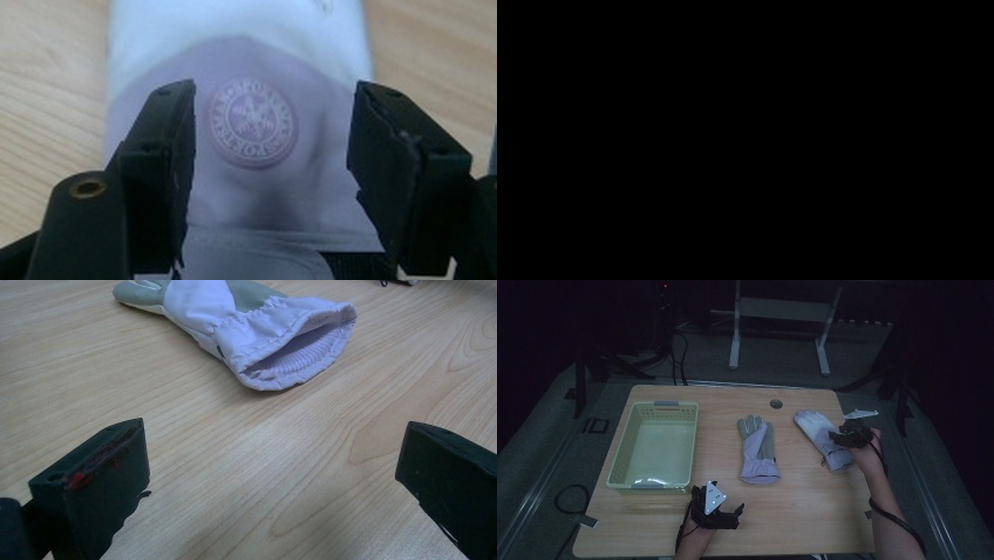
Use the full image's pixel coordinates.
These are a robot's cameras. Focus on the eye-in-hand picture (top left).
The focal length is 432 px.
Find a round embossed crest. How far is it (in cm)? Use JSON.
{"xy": [244, 106], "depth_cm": 14.1}
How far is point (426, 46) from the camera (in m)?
0.211
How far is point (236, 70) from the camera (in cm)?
14.7
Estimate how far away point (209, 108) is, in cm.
13.9
